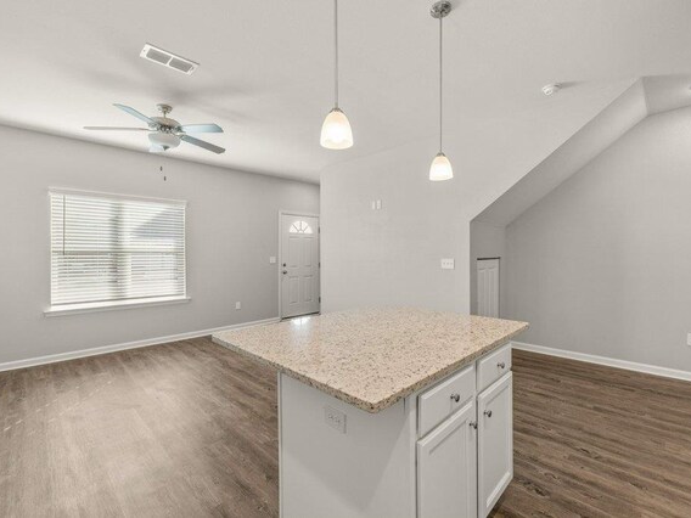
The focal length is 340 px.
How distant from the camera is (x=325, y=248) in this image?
528 centimetres

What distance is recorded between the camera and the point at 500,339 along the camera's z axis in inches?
61.9

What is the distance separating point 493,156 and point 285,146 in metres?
2.53

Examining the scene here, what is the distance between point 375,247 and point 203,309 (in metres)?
2.89

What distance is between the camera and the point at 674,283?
327cm

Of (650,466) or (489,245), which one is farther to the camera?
(489,245)

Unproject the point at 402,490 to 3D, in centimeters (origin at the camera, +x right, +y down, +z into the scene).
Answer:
(19, 76, 111)

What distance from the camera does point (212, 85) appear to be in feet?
9.37

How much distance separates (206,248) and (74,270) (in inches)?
63.4

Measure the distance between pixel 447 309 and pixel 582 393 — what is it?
1.41 meters

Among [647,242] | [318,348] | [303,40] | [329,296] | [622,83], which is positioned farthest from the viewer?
[329,296]

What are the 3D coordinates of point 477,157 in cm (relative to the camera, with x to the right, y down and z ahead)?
(141, -108, 353)

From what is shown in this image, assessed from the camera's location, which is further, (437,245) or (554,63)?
(437,245)

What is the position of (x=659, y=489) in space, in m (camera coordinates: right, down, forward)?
(1.71, 1.25, 1.78)

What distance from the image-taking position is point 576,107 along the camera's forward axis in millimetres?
2873

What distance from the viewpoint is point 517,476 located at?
6.30 ft

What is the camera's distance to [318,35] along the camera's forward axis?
7.08ft

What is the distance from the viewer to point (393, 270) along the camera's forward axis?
4.31 metres

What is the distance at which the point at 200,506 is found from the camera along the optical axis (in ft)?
5.87

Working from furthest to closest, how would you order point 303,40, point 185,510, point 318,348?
point 303,40 → point 185,510 → point 318,348

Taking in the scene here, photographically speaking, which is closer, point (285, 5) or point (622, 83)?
point (285, 5)

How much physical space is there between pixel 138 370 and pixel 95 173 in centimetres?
253

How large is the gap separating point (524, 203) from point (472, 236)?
88 centimetres
